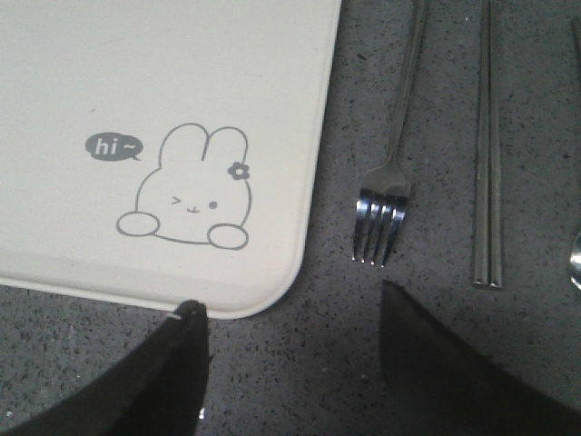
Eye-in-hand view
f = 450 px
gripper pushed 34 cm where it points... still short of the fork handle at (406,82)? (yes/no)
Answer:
no
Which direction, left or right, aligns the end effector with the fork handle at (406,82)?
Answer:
Going by the photo, right.
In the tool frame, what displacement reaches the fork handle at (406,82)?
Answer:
Shift 6.5 cm right, 4.7 cm up and 17.4 cm forward.
